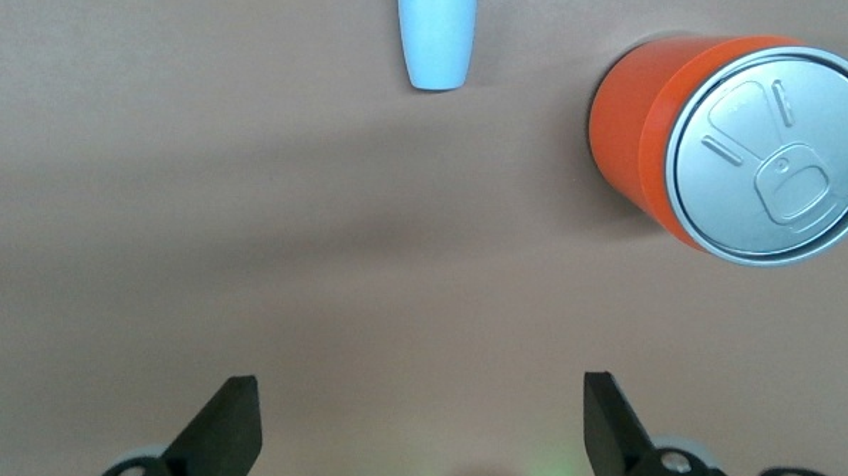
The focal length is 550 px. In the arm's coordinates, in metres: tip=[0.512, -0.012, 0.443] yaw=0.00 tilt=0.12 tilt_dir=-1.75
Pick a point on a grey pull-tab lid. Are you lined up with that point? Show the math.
Grey pull-tab lid: pixel (749, 149)
Spot straight below the gripper: (453, 141)
Gap right in the image ≈ 0.219 m
Gap up in the image ≈ 0.024 m
Image right, in the arm's axes = (cos(yaw), sin(yaw)) = (cos(0.00), sin(0.00)) = (1.000, 0.000)
Image up, in the arm's axes = (-sin(yaw), cos(yaw)) = (0.000, 1.000)
Move = gap right * image right + gap up * image up = 0.219 * (1.000, 0.000) + 0.024 * (0.000, 1.000) = (0.219, 0.024) m
Target = tip + move = (0.512, -0.012) + (0.219, 0.024) = (0.731, 0.012) m
Distance to move = sqrt(0.219^2 + 0.024^2) = 0.220 m
Lined up (within 0.02 m)? 0.220 >= 0.02, so no
